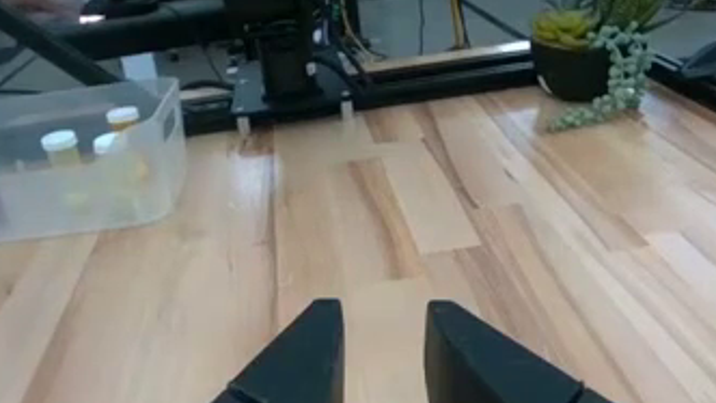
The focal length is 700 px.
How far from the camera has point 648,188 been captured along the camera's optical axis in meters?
0.519

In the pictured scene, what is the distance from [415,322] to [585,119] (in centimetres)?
33.2

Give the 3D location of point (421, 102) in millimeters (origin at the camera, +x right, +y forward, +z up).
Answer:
(67, 753, 106)

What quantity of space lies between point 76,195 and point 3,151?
6.07 inches

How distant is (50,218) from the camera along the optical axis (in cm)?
54.1

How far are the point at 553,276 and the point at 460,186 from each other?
14.7 cm

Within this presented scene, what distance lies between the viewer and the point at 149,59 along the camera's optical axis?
109.1 centimetres

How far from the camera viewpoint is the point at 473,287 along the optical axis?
1.399ft

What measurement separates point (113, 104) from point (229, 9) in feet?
0.477

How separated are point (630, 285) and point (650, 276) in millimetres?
15

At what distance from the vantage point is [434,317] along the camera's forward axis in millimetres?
105

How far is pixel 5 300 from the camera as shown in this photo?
0.465m

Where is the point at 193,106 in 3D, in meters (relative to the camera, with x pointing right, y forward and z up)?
(-0.184, 0.770, 0.105)

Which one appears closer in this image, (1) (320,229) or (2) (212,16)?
(1) (320,229)

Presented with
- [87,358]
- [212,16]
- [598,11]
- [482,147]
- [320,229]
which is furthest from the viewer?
[212,16]

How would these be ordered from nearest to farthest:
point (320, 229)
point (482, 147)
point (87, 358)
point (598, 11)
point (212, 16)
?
point (87, 358) < point (320, 229) < point (482, 147) < point (598, 11) < point (212, 16)

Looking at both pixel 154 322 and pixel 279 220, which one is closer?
pixel 154 322

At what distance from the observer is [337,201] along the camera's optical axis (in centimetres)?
55.3

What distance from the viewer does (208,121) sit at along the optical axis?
2.426 ft

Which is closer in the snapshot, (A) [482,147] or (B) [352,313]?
(B) [352,313]

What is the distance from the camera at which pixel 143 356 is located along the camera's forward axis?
1.300 feet

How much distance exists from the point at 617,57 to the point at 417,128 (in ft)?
0.638

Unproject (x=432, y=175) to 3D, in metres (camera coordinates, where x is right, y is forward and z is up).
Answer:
(0.060, 0.580, 0.021)
